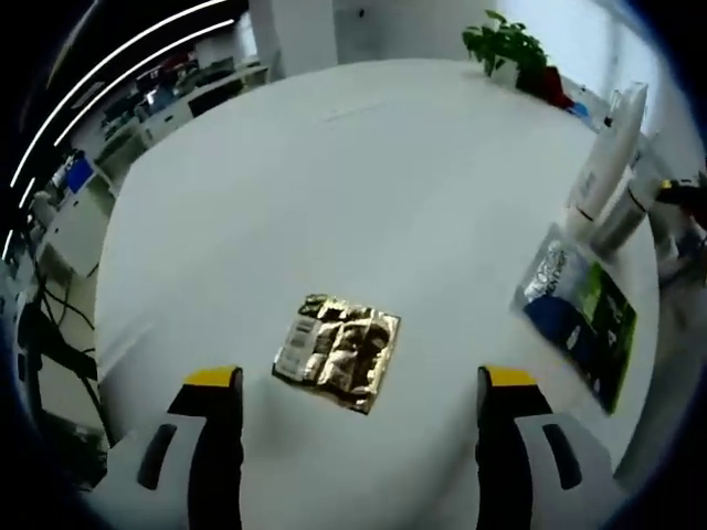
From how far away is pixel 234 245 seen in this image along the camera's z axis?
0.19m

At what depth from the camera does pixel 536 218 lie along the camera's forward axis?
0.605 ft

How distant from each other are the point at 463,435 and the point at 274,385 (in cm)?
11.8

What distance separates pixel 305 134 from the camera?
0.993 ft

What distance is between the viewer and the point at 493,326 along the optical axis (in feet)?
0.44

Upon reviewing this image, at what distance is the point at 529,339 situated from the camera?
0.12m

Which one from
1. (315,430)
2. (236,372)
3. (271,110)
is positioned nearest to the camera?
(236,372)

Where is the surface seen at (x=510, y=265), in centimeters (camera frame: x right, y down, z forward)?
(12.1, 0.2, 15.8)

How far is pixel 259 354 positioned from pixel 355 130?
0.30 metres

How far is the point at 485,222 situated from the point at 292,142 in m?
0.27

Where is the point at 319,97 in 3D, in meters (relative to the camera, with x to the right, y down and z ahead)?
(-0.085, -0.366, 0.419)

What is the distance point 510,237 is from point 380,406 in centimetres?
16.9

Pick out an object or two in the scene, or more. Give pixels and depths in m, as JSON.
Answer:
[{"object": "counter", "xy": [331, 166], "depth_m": 0.244}, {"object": "gold foil sachet", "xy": [338, 352], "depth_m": 0.133}]

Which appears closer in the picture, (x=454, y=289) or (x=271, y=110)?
(x=454, y=289)

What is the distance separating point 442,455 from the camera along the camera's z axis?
9.3 centimetres

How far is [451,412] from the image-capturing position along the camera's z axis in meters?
0.11

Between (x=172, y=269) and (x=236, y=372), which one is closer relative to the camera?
(x=236, y=372)

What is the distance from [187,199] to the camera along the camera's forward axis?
0.809 feet
